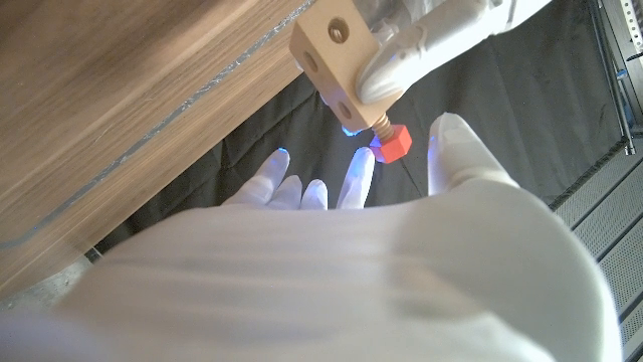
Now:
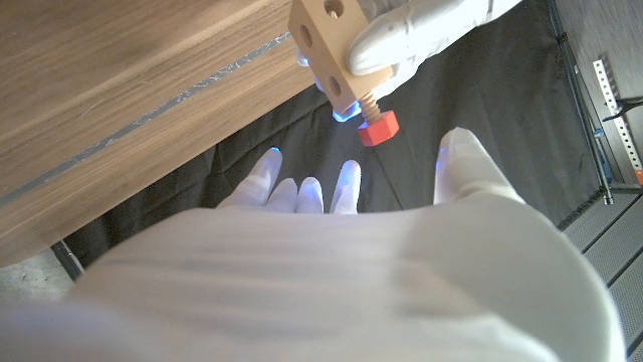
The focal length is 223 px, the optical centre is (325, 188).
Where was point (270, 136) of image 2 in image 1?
[275, 124]
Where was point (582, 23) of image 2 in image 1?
out of view
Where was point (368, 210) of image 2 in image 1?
[377, 190]
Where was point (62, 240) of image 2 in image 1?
[94, 247]
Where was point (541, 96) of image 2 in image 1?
[560, 44]
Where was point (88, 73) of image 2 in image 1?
[96, 103]
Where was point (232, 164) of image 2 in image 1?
[241, 157]
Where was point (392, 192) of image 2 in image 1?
[404, 169]
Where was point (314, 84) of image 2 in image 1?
hidden
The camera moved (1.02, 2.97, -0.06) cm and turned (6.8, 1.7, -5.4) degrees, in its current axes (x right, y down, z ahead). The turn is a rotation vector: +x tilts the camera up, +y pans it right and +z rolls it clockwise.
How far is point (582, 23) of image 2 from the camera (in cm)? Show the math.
In image 1: out of view, so can't triangulate
Depth ~ 75.4 cm
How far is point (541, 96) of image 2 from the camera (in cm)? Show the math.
In image 1: (560, 44)
Lens distortion: small, but non-square pixels can throw off triangulation
Depth ~ 72.3 cm
